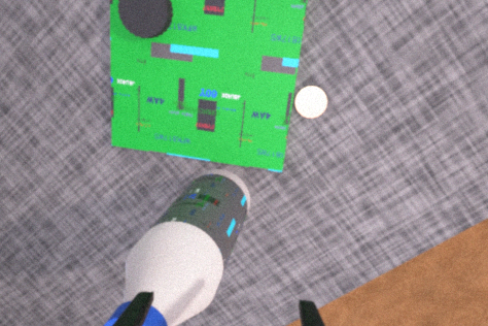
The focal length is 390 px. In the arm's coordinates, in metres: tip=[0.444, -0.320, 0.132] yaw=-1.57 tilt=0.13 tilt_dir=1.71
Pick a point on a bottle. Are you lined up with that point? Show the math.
Bottle: at (183, 258)
Where the gripper would land: (270, 172)
Offset right in the picture ≈ -0.034 m
Offset up in the picture ≈ -0.009 m
Picture right, in the arm's axes = (cos(yaw), sin(yaw)) = (cos(-1.57), sin(-1.57)) = (0.001, -1.000)
Picture up, in the arm's axes = (-sin(yaw), cos(yaw)) = (1.000, 0.001)
Move = offset right * picture right + offset up * picture up = -0.034 * (0.001, -1.000) + (-0.009) * (1.000, 0.001) = (-0.009, 0.034) m
Goal = tip + move = (0.444, -0.320) + (-0.009, 0.034) = (0.435, -0.286) m
Distance to move = sqrt((-0.009)^2 + 0.034^2) = 0.035 m
Lined up (within 0.02 m)? 0.035 >= 0.02, so no
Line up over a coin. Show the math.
Coin: at (311, 101)
Where the gripper would land: (270, 172)
Offset right in the picture ≈ 0.029 m
Offset up in the picture ≈ 0.065 m
Picture right, in the arm's axes = (cos(yaw), sin(yaw)) = (cos(-1.57), sin(-1.57)) = (0.001, -1.000)
Picture up, in the arm's axes = (-sin(yaw), cos(yaw)) = (1.000, 0.001)
Move = offset right * picture right + offset up * picture up = 0.029 * (0.001, -1.000) + 0.065 * (1.000, 0.001) = (0.065, -0.029) m
Goal = tip + move = (0.444, -0.320) + (0.065, -0.029) = (0.509, -0.349) m
Distance to move = sqrt(0.065^2 + (-0.029)^2) = 0.071 m
Lined up before the move (within 0.02 m)? 0.071 >= 0.02, so no
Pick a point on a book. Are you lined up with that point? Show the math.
Book: at (210, 75)
Where the gripper would land: (270, 172)
Offset right in the picture ≈ -0.053 m
Offset up in the picture ≈ 0.081 m
Picture right, in the arm's axes = (cos(yaw), sin(yaw)) = (cos(-1.57), sin(-1.57)) = (0.001, -1.000)
Picture up, in the arm's axes = (-sin(yaw), cos(yaw)) = (1.000, 0.001)
Move = offset right * picture right + offset up * picture up = -0.053 * (0.001, -1.000) + 0.081 * (1.000, 0.001) = (0.081, 0.053) m
Goal = tip + move = (0.444, -0.320) + (0.081, 0.053) = (0.525, -0.267) m
Distance to move = sqrt(0.081^2 + 0.053^2) = 0.097 m
Lined up (within 0.02 m)? 0.097 >= 0.02, so no
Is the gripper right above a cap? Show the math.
Cap: at (145, 10)
Where the gripper would land: (270, 172)
Offset right in the picture ≈ -0.102 m
Offset up in the picture ≈ 0.128 m
Picture right, in the arm's axes = (cos(yaw), sin(yaw)) = (cos(-1.57), sin(-1.57)) = (0.001, -1.000)
Picture up, in the arm's axes = (-sin(yaw), cos(yaw)) = (1.000, 0.001)
Move = offset right * picture right + offset up * picture up = -0.102 * (0.001, -1.000) + 0.128 * (1.000, 0.001) = (0.128, 0.102) m
Goal = tip + move = (0.444, -0.320) + (0.128, 0.102) = (0.572, -0.218) m
Distance to move = sqrt(0.128^2 + 0.102^2) = 0.164 m
Lined up (within 0.02 m)? 0.164 >= 0.02, so no
